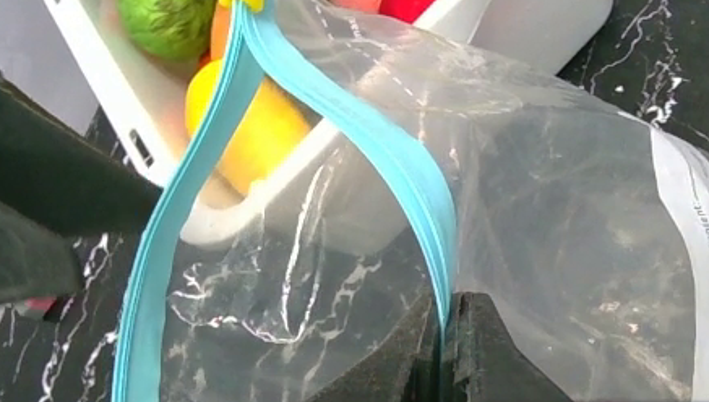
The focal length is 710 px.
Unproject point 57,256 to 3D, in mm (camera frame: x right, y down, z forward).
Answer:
(-73, 14, 193)

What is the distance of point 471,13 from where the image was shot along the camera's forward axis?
361 millimetres

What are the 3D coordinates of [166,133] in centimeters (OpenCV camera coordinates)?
(-11.1, -4.0, 45.7)

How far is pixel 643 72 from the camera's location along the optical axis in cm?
43.7

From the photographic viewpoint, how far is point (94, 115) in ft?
2.556

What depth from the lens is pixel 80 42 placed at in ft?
1.762

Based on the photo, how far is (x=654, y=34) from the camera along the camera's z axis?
0.442 metres

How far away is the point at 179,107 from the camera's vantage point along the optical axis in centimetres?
51.4

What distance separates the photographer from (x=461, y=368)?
10.0cm

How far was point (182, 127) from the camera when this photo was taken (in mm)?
486

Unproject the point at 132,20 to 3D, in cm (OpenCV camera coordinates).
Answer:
(-15.3, -12.7, 53.7)

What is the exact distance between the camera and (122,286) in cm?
65.3

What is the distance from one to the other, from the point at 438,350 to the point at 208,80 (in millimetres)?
360
